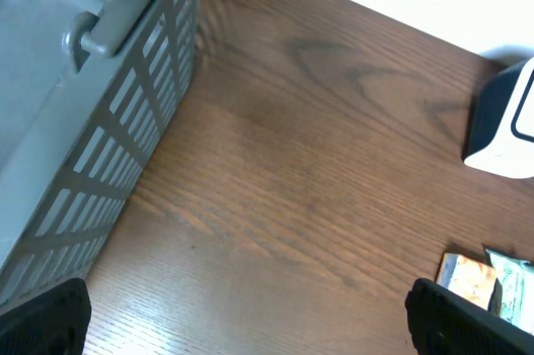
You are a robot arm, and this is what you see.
Distance between end-effector fingertips and the grey slotted basket located at (53, 256)? -> About 156 mm.
